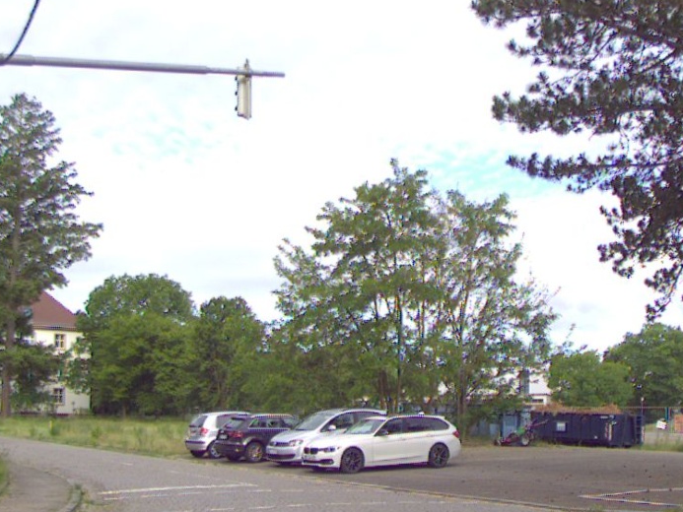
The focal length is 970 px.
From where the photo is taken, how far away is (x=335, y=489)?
1667cm

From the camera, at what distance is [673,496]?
48.8 feet

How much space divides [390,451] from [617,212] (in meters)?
8.63

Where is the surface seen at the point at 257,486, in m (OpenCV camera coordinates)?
(-1.48, 3.92, 16.76)

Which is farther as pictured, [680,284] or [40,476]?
[680,284]

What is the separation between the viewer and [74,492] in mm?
15433

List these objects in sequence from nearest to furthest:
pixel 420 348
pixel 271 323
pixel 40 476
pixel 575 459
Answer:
1. pixel 40 476
2. pixel 575 459
3. pixel 271 323
4. pixel 420 348

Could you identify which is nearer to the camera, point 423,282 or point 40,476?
point 40,476

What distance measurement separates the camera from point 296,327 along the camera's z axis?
35627 millimetres

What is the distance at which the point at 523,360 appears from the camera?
39800 millimetres

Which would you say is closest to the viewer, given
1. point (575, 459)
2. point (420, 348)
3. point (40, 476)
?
point (40, 476)

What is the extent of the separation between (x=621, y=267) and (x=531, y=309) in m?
15.5

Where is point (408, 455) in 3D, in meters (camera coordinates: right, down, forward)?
(1.88, 5.41, 26.99)

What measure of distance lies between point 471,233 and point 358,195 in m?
4.72

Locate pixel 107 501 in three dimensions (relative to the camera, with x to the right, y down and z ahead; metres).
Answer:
(-3.65, 3.67, 14.72)

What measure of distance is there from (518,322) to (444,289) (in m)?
3.22

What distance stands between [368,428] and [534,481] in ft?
22.6

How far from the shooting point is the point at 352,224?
36.1 meters

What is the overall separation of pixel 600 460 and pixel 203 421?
43.1 ft

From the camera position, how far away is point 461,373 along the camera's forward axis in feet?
128

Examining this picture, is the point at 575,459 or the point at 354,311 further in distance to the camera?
the point at 354,311

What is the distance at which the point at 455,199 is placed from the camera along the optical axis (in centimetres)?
3673

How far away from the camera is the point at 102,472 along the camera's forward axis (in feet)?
68.1
